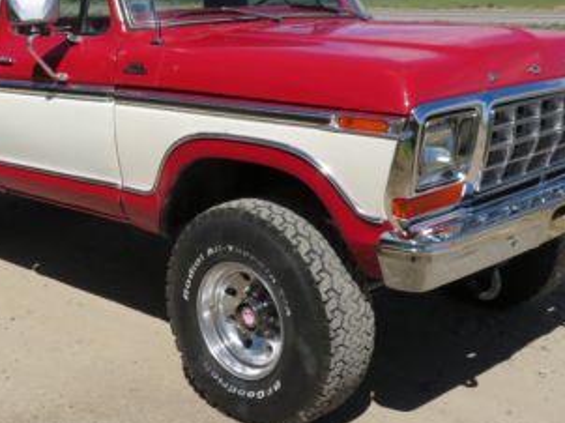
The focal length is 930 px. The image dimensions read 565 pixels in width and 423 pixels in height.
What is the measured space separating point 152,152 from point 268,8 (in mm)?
1272

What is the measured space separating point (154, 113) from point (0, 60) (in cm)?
130

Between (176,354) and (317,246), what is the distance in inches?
53.6

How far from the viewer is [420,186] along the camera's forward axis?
3377 millimetres

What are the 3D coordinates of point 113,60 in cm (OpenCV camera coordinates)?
(-78, -70, 422)

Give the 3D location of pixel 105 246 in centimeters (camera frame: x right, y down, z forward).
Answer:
(-121, 24, 634)

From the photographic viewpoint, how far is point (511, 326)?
500cm

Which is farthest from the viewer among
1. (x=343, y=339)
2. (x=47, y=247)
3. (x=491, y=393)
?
(x=47, y=247)

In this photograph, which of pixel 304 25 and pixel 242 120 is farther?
pixel 304 25

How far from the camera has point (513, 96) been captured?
3.63 metres

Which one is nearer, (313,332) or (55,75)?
(313,332)

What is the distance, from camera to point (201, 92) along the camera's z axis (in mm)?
3802

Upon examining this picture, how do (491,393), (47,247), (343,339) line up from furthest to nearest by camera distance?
(47,247) > (491,393) > (343,339)

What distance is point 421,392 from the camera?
14.0 ft

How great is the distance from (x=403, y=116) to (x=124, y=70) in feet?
4.97

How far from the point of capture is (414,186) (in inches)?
131

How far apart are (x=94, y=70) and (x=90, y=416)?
1.57 meters

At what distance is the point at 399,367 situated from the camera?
450cm

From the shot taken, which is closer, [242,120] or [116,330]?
[242,120]

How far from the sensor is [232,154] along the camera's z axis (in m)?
3.73

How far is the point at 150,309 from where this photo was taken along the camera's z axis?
17.1 feet

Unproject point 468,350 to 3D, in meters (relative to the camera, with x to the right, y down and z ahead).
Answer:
(0.90, 0.68, 4.71)

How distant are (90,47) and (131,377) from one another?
1.56 meters
